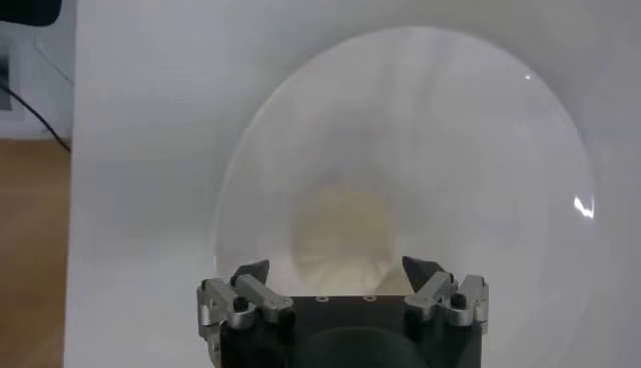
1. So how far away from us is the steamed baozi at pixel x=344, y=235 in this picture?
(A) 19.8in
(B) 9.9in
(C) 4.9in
B
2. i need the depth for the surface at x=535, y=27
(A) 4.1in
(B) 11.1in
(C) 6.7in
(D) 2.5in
B
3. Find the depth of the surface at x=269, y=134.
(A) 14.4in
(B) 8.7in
B
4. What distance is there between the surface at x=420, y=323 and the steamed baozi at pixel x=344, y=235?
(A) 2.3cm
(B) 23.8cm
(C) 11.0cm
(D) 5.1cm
C
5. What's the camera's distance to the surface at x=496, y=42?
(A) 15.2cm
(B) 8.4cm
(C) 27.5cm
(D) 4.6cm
C
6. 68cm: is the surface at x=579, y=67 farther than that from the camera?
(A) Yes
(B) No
B
